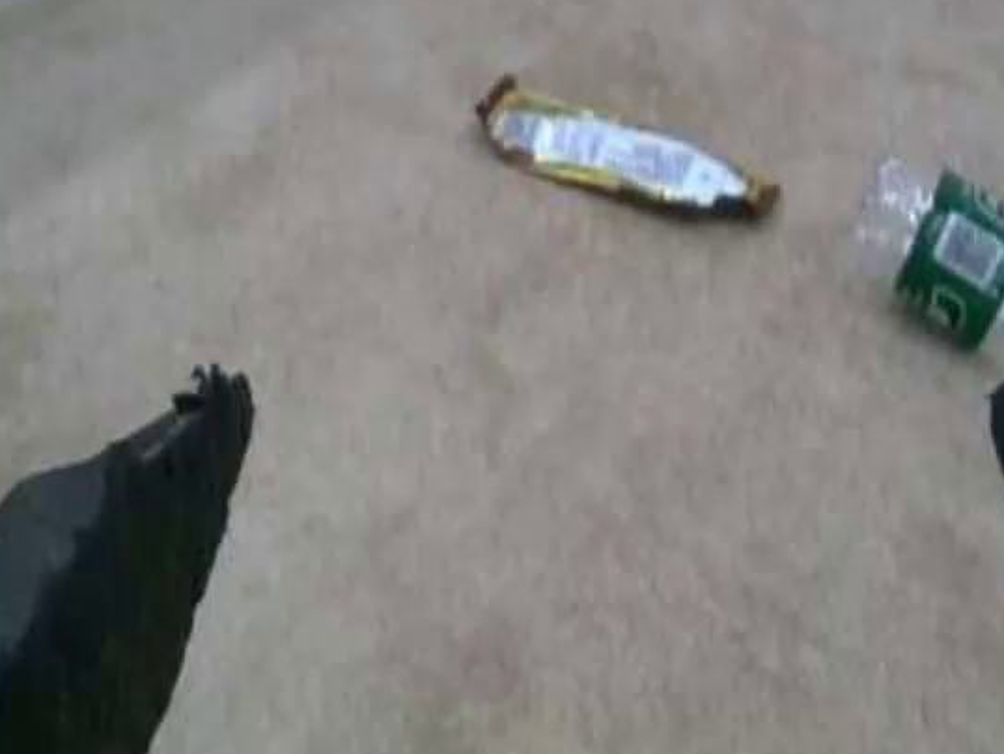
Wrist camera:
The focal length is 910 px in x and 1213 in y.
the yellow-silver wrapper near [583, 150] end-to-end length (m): 0.21
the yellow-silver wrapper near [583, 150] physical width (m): 0.05
